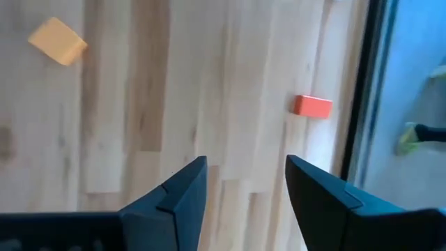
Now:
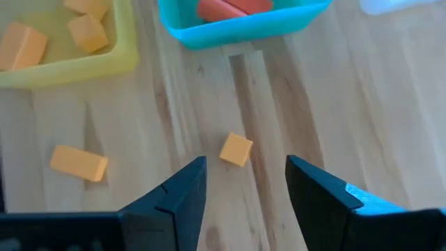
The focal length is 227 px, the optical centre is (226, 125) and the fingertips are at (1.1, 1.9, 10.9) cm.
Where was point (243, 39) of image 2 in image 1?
out of view
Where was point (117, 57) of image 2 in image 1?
out of view
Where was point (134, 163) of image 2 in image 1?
out of view
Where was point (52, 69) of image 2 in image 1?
out of view
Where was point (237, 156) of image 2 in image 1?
[55, 49]
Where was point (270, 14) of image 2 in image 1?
out of view
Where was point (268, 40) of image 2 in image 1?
out of view
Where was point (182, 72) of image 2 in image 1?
out of view
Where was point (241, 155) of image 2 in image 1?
[63, 51]
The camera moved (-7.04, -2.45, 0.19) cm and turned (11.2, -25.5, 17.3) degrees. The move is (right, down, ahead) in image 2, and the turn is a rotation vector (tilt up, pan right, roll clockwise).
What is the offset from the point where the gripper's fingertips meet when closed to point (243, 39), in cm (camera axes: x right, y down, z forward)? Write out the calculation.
In image 1: out of view, so can't triangulate
Depth ~ 29.0 cm
Right of the camera = (x - centre x) * depth / focal length = (243 - 226) * 29.0 / 227 = 2.2 cm
Down from the camera = (y - centre y) * depth / focal length = (39 - 125) * 29.0 / 227 = -11.0 cm
From the fingertips = (right, down, depth) - fingertips = (2.2, -11.0, 29.0) - (1.1, 1.9, 10.9) = (1.1, -12.9, 18.1) cm
Between the fingers? no
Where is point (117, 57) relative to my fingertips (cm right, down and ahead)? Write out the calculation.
In image 1: out of view, so can't triangulate
Depth ~ 24.6 cm
Right of the camera ~ -12.0 cm
Down from the camera ~ -7.5 cm
From the fingertips = (right, down, depth) - fingertips = (-12.0, -7.5, 24.6) - (1.1, 1.9, 10.9) = (-13.1, -9.4, 13.7) cm
Between the fingers? no
